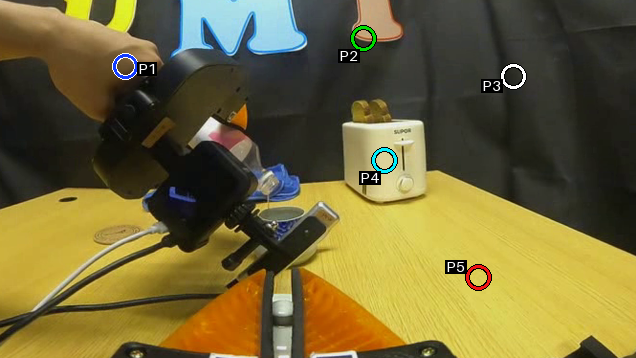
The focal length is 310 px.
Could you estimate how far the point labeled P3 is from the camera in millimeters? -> The camera is 647mm from the point labeled P3.
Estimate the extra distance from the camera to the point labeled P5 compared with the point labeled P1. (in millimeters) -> Close to 124mm.
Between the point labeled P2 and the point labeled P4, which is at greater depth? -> Probably the point labeled P2.
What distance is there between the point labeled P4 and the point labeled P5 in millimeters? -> I get 311mm.
